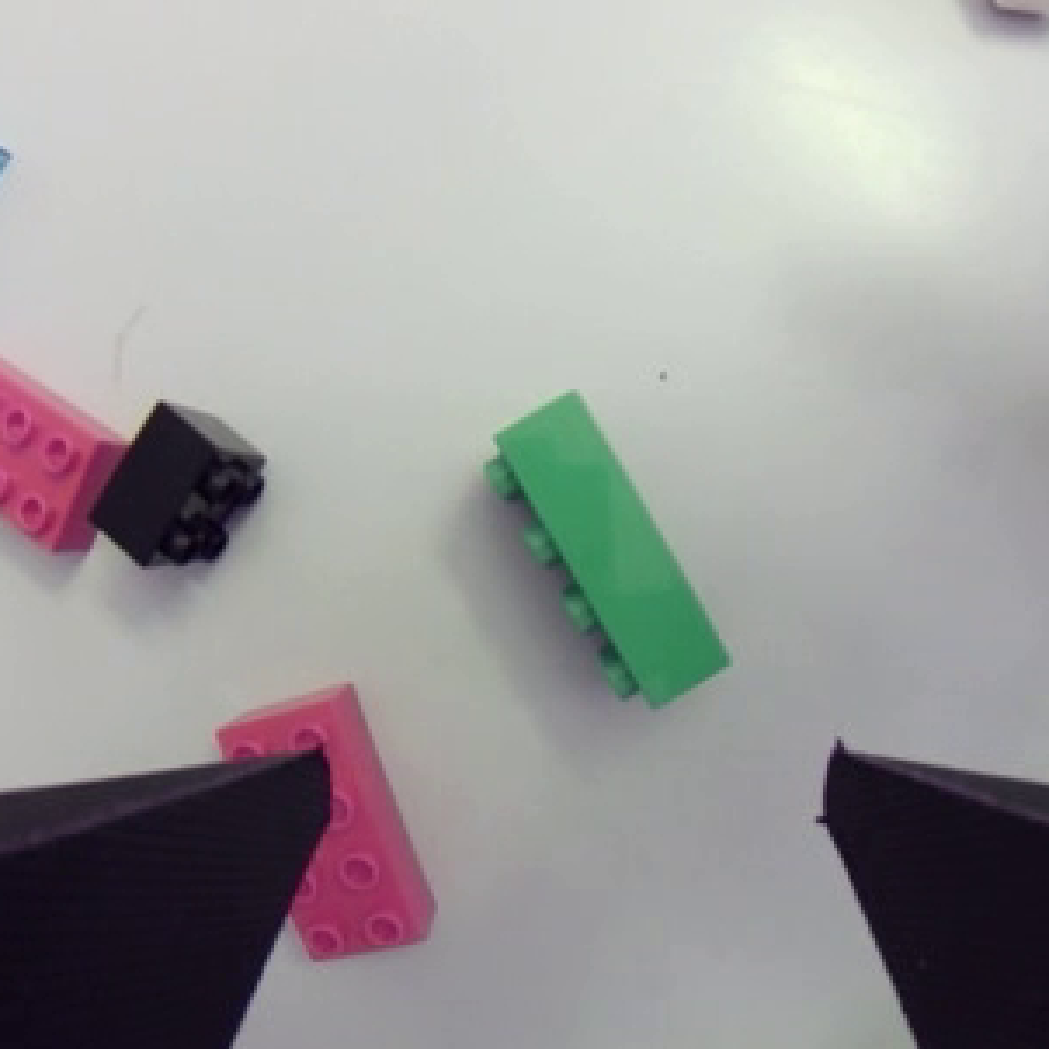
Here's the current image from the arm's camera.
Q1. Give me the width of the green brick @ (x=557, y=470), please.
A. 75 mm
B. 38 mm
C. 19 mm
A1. C

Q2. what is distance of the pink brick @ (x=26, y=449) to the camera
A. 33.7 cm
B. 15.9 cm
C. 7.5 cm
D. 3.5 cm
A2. B

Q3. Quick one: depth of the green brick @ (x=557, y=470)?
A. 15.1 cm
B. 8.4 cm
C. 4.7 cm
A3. A

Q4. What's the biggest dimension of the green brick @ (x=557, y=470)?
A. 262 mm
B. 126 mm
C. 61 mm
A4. C

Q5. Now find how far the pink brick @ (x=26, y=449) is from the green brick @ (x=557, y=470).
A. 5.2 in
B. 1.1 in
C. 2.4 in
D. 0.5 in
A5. A

